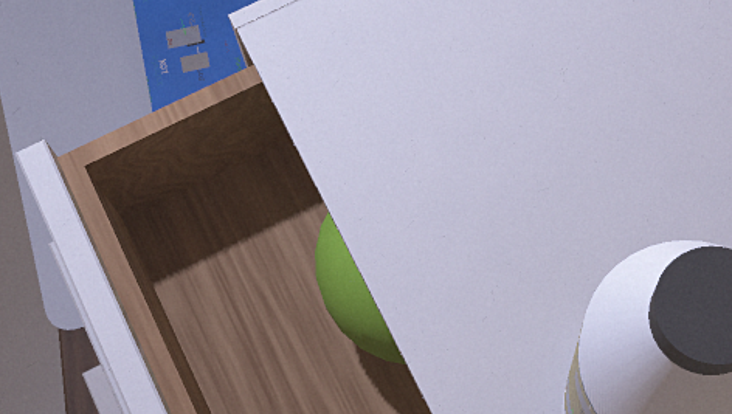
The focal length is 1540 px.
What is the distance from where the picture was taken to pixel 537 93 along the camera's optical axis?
0.554 m

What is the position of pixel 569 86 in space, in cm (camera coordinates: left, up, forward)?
(-7.4, 4.4, 55.4)

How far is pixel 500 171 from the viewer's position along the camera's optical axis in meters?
0.546

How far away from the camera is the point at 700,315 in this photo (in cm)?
37.7

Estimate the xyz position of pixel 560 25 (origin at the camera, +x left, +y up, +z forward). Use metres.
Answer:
(-0.071, 0.067, 0.562)

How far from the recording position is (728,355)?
0.373 m

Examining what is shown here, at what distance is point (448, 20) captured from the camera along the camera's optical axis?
0.565 metres

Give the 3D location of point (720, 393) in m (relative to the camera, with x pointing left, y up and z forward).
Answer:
(-0.091, -0.048, 0.394)

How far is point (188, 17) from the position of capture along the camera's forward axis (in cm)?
109.8

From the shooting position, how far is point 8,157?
6.029 ft

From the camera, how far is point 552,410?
518 millimetres

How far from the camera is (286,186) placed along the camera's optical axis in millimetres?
648
